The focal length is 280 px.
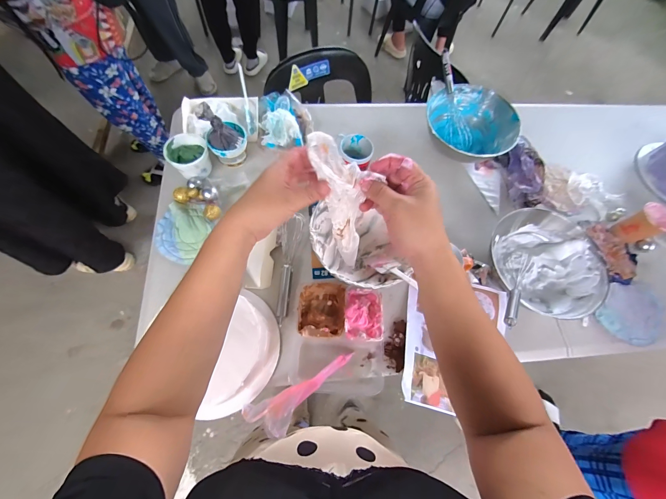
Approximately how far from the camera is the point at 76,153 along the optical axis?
1.01 metres

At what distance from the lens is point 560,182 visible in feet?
2.56

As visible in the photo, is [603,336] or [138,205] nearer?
[603,336]

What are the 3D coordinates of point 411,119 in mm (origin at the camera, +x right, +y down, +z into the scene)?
(205, -341, 742)

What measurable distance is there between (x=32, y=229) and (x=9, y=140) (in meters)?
0.29

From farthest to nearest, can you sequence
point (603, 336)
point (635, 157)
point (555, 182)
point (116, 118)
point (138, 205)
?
point (138, 205), point (116, 118), point (635, 157), point (555, 182), point (603, 336)

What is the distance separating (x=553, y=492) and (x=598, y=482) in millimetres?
730

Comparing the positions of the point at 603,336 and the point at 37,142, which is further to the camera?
the point at 37,142

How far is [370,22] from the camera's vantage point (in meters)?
2.15

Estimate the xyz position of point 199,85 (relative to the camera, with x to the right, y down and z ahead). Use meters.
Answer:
(-0.823, -1.009, 1.741)

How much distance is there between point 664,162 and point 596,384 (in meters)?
0.94

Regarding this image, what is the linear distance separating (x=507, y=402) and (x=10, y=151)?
1319mm

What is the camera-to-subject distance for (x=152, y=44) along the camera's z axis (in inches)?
67.31

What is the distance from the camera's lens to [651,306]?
0.65 m

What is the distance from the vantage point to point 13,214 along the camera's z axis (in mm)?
890

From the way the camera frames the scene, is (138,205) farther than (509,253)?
Yes

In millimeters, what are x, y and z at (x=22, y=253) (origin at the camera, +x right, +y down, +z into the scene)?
(-1074, 13, 977)

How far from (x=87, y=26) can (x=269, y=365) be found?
113.0 centimetres

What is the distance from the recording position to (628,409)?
123.2 centimetres

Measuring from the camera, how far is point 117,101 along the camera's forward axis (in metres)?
1.08

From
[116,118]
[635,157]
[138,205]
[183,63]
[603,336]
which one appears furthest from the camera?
[183,63]

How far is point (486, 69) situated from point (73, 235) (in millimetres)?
2718

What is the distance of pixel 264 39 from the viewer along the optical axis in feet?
7.26
